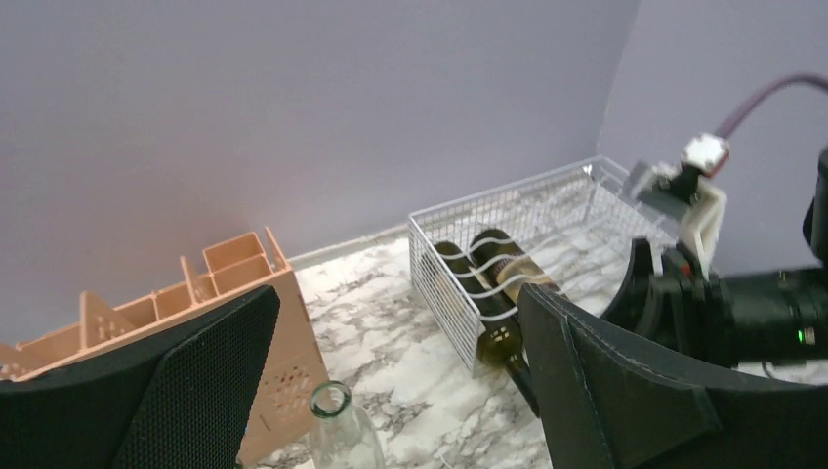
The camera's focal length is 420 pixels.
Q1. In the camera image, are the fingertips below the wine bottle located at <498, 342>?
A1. No.

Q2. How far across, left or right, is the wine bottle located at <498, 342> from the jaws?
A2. Approximately 11.4 cm right.

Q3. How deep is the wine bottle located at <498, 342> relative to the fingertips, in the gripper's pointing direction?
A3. About 17.0 cm along the axis.

